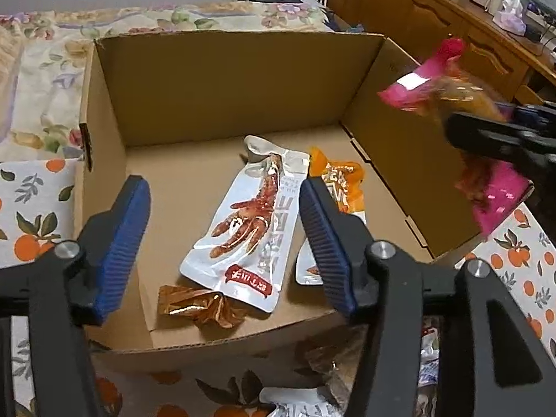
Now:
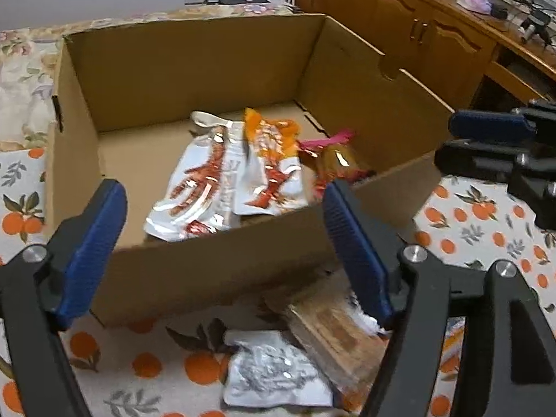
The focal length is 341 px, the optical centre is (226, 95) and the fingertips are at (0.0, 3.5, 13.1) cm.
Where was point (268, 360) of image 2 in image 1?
out of view
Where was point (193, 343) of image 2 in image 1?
[224, 397]
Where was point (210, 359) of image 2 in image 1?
[241, 414]
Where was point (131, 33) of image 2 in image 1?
[172, 42]
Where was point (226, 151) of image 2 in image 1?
[279, 185]
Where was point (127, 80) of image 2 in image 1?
[166, 93]
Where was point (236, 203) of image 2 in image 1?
[283, 248]
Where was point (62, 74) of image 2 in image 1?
[92, 88]
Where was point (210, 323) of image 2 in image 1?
[243, 375]
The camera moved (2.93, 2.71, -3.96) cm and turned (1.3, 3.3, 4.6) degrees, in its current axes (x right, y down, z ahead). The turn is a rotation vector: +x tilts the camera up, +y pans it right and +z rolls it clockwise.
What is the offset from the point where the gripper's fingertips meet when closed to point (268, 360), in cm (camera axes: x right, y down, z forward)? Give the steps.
In image 1: out of view, so can't triangulate
Estimated depth ≈ 17.4 cm
Right of the camera ≈ 2.8 cm
Down from the camera ≈ 17.6 cm
From the fingertips = (right, down, depth) - fingertips = (2.8, 17.6, 17.4) - (0.0, 3.5, 13.1) = (2.8, 14.1, 4.3) cm
Would closing now pinch that exact spot? no
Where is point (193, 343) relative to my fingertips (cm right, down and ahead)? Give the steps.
In image 1: (224, 397)
Lens distortion: too large to triangulate
Estimated depth ≈ 19.5 cm
Right of the camera ≈ -2.4 cm
Down from the camera ≈ 17.8 cm
From the fingertips = (right, down, depth) - fingertips = (-2.4, 17.8, 19.5) - (0.0, 3.5, 13.1) = (-2.4, 14.3, 6.4) cm
Would closing now pinch that exact spot? no
